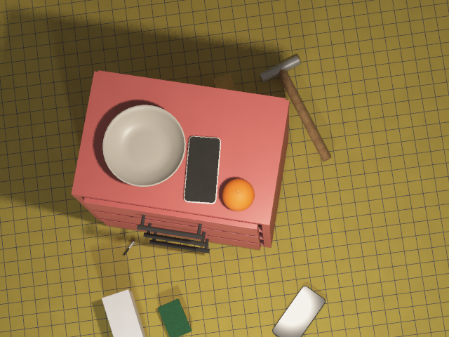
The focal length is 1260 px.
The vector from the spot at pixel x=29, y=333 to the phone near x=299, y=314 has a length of 2.3 ft.
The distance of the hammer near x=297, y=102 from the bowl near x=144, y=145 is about 1.9 ft.
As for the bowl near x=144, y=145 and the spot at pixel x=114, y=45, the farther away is the spot at pixel x=114, y=45.
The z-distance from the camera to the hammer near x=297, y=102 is 10.8 ft.
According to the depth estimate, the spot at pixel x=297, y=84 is 11.0 ft from the camera.
